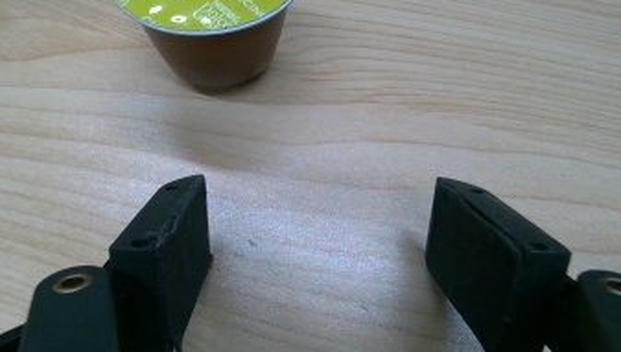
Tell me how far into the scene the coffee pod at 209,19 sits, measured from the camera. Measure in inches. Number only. 3.9
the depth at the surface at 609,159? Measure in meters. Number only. 0.129
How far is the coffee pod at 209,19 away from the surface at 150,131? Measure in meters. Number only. 0.043
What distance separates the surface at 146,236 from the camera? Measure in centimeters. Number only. 6.3
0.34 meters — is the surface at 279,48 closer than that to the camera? Yes
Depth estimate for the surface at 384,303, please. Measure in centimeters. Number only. 10.1
